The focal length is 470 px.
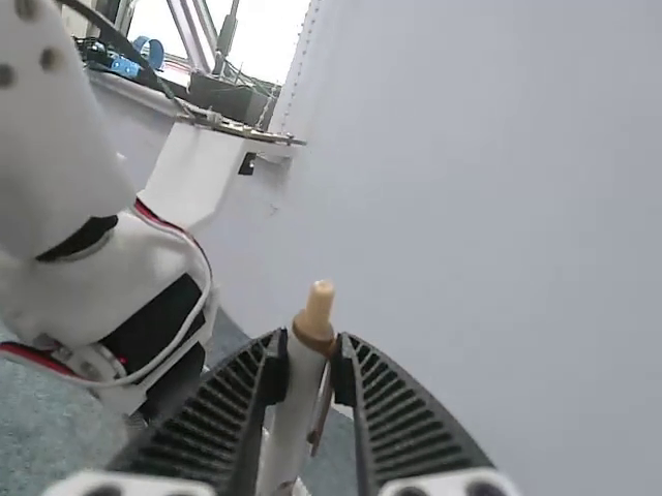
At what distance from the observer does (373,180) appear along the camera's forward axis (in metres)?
0.584

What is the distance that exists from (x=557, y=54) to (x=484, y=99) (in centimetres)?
7.9

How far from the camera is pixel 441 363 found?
0.521 m

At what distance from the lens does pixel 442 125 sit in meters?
0.533

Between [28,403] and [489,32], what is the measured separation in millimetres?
575

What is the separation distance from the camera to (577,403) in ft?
1.442

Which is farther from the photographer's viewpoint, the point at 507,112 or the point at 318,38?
the point at 318,38

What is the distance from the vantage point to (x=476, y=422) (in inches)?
19.56

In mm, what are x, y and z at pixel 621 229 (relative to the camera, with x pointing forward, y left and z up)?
(426, -255, 17)

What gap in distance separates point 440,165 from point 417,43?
0.153 meters

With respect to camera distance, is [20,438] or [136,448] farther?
[20,438]

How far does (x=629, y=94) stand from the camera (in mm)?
426

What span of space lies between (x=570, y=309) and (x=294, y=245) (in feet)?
1.177

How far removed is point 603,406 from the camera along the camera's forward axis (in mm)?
426

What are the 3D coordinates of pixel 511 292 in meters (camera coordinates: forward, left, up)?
(0.480, -0.175, -0.046)

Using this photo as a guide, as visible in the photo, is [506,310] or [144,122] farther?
[144,122]

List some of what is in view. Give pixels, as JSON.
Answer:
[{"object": "pen", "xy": [312, 311]}]

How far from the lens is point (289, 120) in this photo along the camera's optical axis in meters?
0.676
